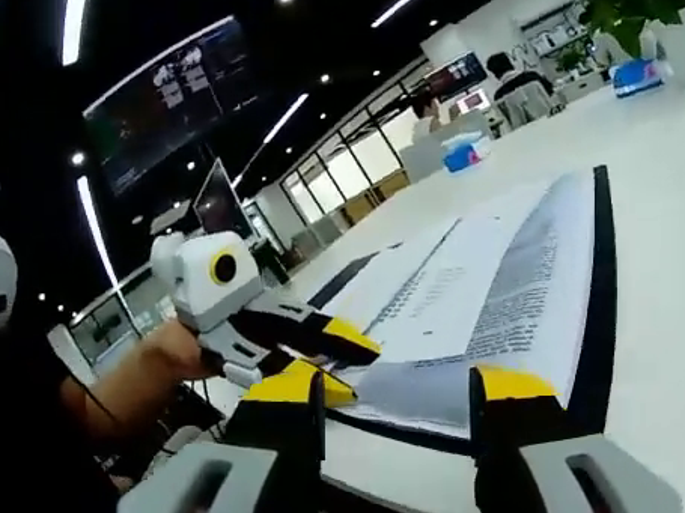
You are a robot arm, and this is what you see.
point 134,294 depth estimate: 5.263 meters
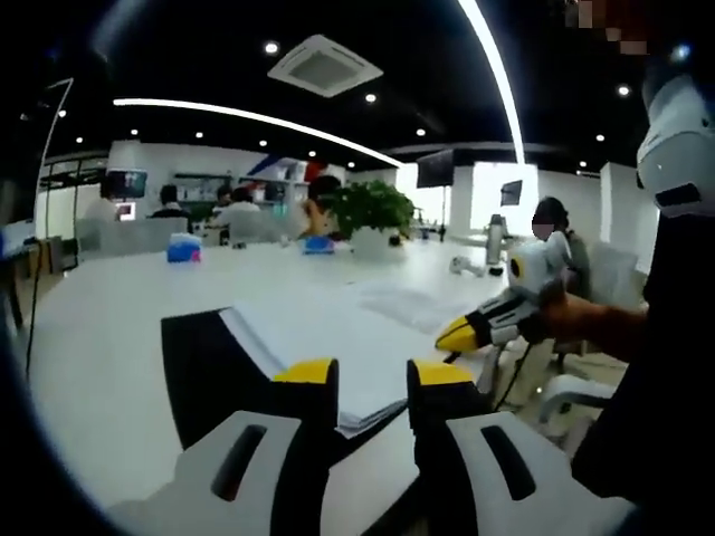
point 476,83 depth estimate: 2.284 meters
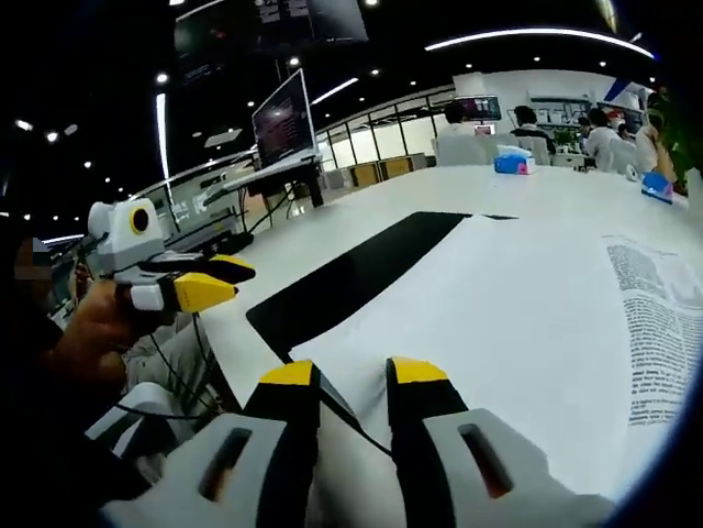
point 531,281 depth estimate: 0.140 meters
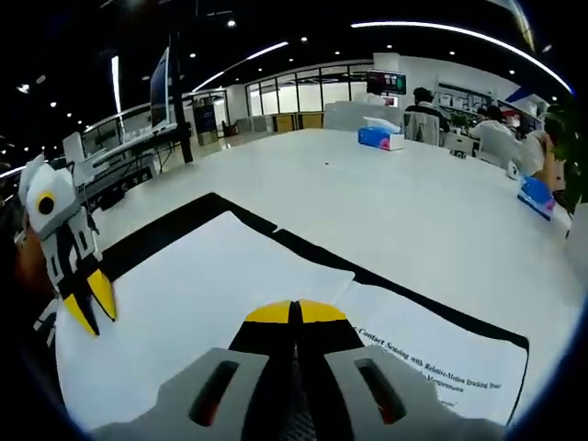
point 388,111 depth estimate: 0.811 meters
